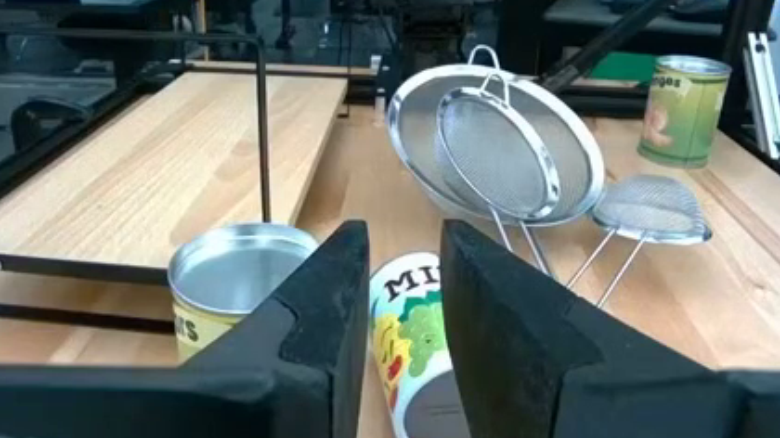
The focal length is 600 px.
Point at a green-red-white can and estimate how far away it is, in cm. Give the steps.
Pixel: (688, 86)
Opposite edges: (669, 163), (695, 59)
Apparent size = sqrt((695 - 669)^2 + (163 - 59)^2) = 107 px
True size: about 10.6 cm
Distance from the camera = focal length * true size / apparent size = 600 * 10.6 / 107 = 59.4 cm
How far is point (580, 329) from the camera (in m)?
0.066
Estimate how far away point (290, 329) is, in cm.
6.6
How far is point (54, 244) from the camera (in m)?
0.363
